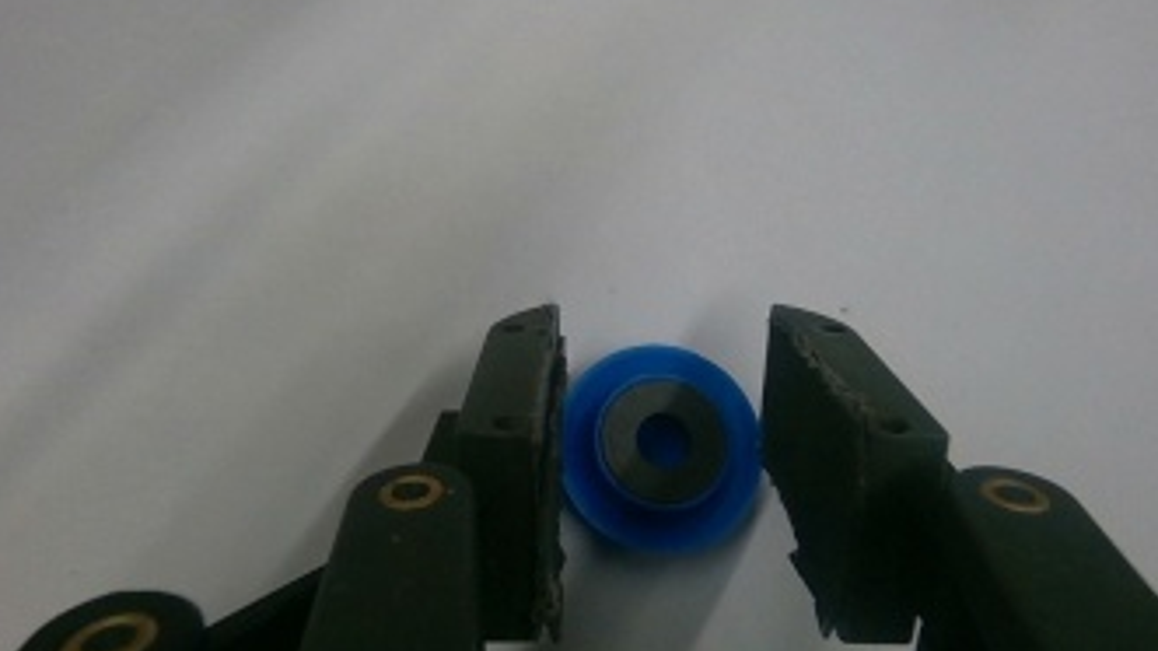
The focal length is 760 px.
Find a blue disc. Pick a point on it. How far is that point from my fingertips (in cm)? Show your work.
Where the fingertips would meet: at (663, 372), depth ~ 11.4 cm
Blue disc: at (662, 421), depth ~ 9.1 cm
Forward = object depth - fingertip depth = 9.1 - 11.4 = -2.3 cm
Right of the fingertips ~ -0.2 cm
Down from the fingertips ~ 0.4 cm
Straight-line distance = sqrt(forward**2 + right**2 + down**2) = sqrt((-2.3)**2 + (-0.2)**2 + 0.4**2) = 2.3 cm
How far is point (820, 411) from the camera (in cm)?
8.0
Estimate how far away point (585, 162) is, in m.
0.136
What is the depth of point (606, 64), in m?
0.146
